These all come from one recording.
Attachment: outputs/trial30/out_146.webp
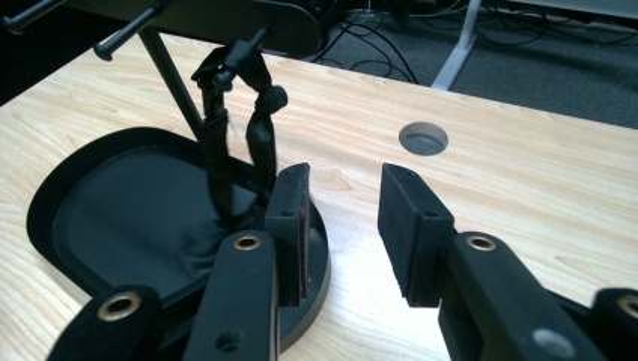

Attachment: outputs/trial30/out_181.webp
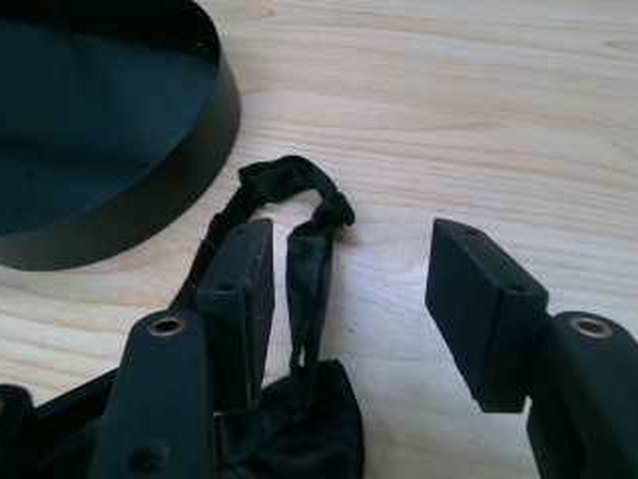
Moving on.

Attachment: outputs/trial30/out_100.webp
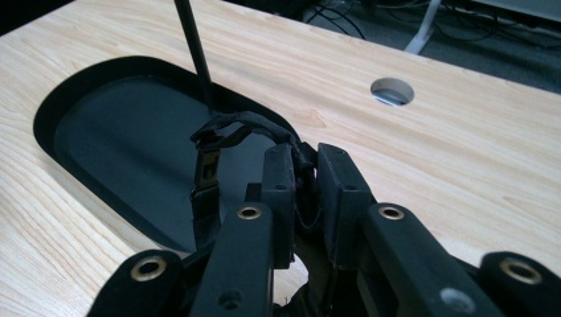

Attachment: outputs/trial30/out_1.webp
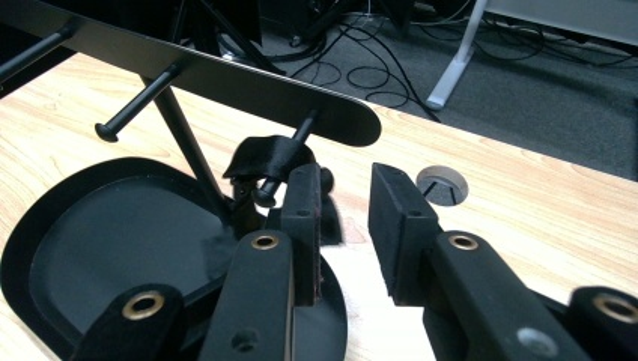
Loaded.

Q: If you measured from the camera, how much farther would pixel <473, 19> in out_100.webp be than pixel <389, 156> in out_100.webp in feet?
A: ~4.4 feet
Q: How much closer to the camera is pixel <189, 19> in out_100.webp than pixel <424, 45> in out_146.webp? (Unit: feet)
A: 4.4 feet
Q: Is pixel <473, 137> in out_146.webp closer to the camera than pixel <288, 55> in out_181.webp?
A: No
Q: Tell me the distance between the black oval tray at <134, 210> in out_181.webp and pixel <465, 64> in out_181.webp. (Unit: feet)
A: ~0.5 feet
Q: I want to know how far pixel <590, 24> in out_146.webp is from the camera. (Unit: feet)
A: ~5.1 feet
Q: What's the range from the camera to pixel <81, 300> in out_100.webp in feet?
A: ~0.7 feet
